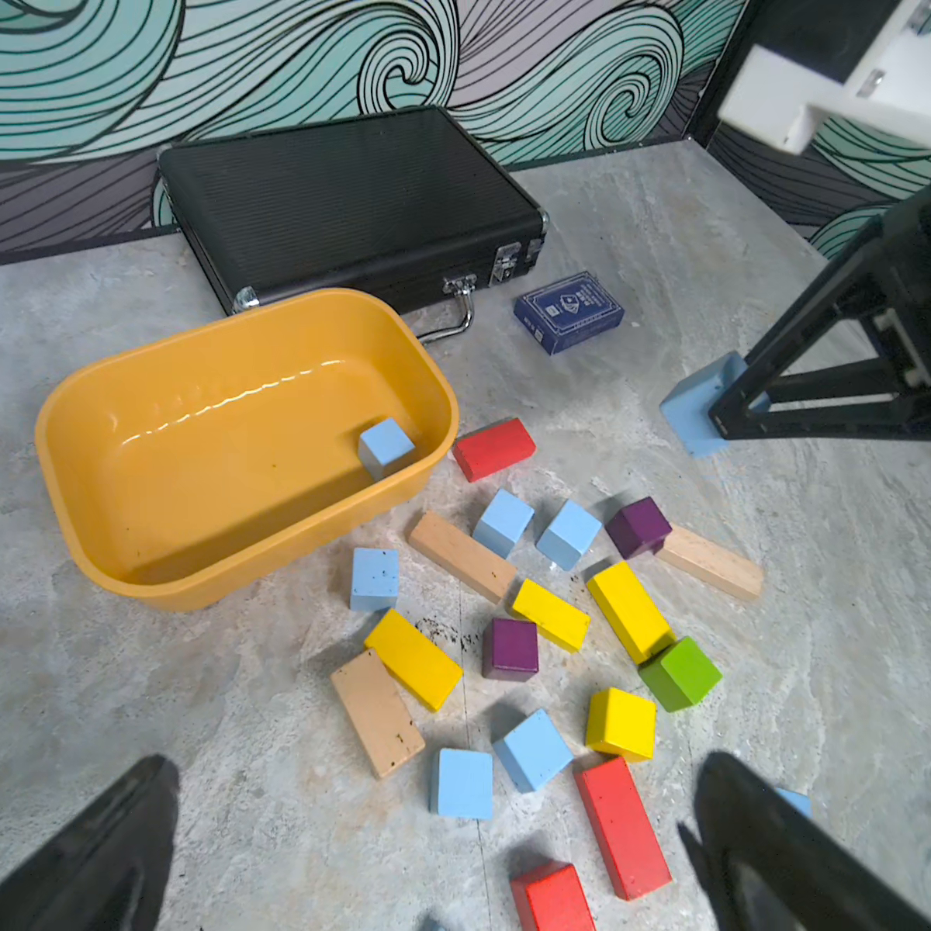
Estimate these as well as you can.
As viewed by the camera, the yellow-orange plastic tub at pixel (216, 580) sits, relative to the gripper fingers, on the left.
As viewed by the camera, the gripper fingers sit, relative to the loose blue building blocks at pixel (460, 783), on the left.
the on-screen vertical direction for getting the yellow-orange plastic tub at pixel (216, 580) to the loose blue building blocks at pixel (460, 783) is down
